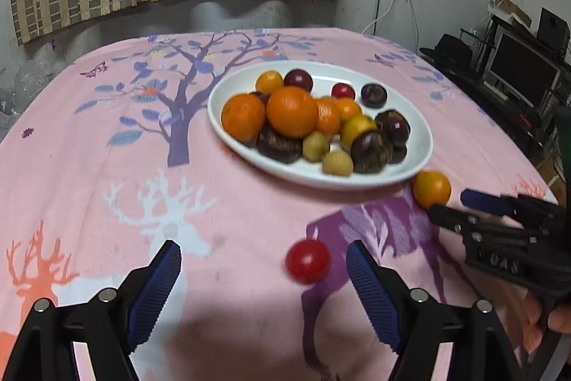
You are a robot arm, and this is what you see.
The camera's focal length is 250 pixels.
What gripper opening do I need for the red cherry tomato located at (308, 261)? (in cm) approx. 3.0 cm
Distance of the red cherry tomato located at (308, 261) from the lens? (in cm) approx. 14.7 cm
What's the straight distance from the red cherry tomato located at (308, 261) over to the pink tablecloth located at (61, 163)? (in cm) approx. 27.7 cm
